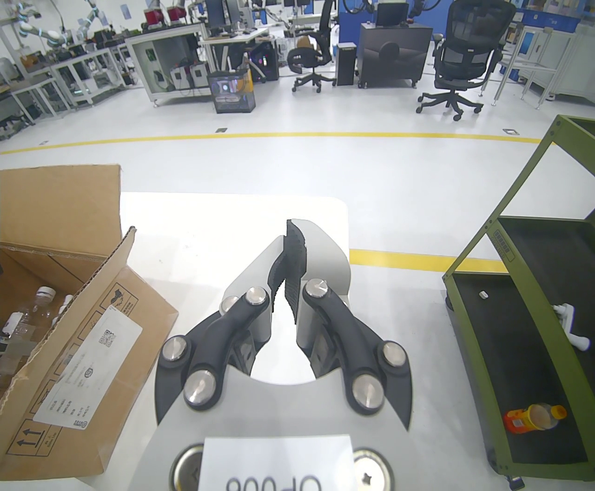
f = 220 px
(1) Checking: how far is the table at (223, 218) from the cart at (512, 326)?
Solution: They're about 38.9 inches apart.
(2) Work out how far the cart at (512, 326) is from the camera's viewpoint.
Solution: The depth is 27.2 inches.
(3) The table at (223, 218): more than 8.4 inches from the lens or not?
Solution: Yes.
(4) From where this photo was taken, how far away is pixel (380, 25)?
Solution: I'd say 79.5 inches.
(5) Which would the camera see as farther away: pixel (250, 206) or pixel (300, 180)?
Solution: Pixel (300, 180) is the more distant one.
